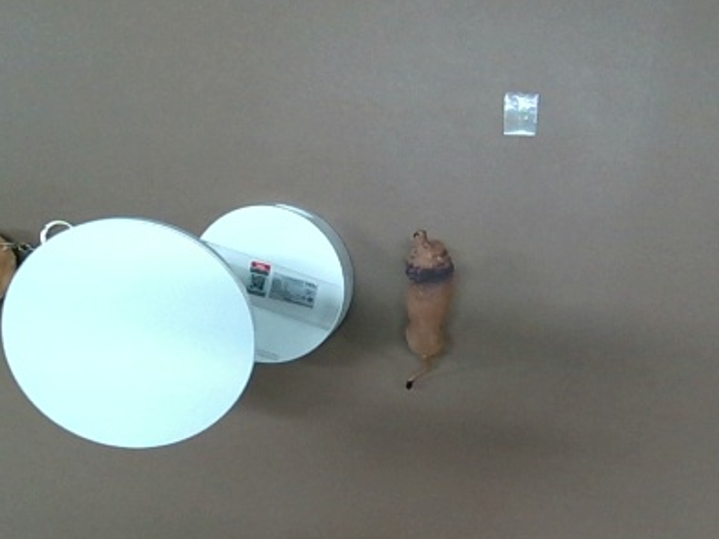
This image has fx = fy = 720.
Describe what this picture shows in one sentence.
Seen from above, a toy lion lies on a plain brownish surface beside two round white objects, with a small clear packet further off and part of a brown object at the left edge.

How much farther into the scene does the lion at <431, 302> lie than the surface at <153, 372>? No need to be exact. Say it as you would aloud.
six inches

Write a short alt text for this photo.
Toy lion beside two round white objects

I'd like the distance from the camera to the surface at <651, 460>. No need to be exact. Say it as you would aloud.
twenty-one inches

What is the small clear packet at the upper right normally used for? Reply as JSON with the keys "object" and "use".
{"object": "small clear plastic packet", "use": "holding or protecting small items"}

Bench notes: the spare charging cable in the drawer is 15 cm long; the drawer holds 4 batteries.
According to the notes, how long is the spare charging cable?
15 cm

